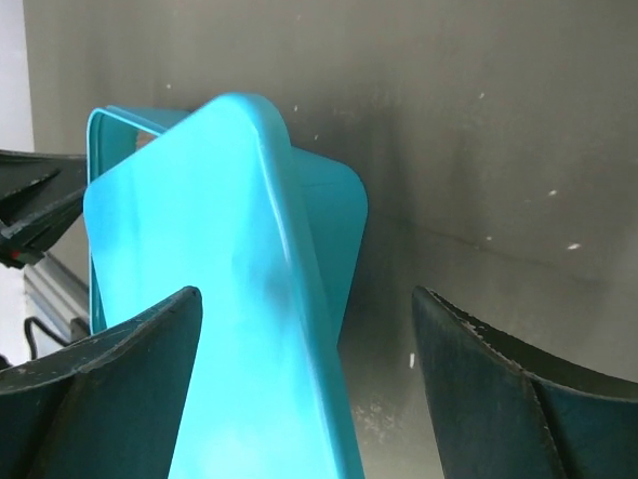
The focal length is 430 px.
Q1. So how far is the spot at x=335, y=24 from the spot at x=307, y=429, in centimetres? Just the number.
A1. 18.0

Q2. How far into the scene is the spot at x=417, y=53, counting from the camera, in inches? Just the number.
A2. 7.0

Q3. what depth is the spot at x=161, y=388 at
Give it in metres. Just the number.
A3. 0.109

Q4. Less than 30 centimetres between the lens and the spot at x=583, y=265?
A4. Yes

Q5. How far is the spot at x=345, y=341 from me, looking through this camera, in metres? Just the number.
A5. 0.231

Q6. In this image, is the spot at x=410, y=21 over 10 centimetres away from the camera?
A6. Yes

